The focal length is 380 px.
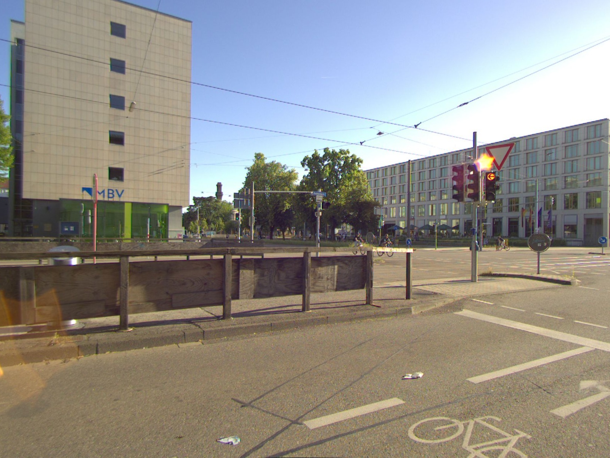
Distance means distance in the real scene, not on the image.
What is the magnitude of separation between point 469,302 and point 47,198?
3674 cm

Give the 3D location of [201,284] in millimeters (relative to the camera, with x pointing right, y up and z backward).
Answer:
(-1541, -794, -5600)

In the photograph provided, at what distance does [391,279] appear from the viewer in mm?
11313

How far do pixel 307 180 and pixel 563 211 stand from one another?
172 feet

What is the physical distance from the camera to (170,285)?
5368 mm

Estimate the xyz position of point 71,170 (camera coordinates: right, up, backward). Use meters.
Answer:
(-21.12, 5.09, -33.93)

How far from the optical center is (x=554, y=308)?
756 centimetres

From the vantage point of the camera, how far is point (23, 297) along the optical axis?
178 inches

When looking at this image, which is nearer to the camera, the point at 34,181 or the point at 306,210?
the point at 34,181

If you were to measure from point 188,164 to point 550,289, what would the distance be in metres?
35.7

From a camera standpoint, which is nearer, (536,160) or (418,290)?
(418,290)

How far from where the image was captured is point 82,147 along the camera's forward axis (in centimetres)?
3436

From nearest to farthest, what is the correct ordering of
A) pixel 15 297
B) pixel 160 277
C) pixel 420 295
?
1. pixel 15 297
2. pixel 160 277
3. pixel 420 295

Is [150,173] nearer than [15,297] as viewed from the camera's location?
No

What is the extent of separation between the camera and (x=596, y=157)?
71.1 m

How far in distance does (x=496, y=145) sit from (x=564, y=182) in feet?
264

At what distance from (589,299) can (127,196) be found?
3668cm

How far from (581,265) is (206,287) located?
18.3 meters

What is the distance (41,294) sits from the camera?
4.58 m

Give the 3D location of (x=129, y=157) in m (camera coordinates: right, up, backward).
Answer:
(-17.00, 6.67, -36.36)

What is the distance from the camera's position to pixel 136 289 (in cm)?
510

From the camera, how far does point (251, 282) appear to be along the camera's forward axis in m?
6.01

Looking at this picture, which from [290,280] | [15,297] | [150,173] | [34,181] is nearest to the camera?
[15,297]
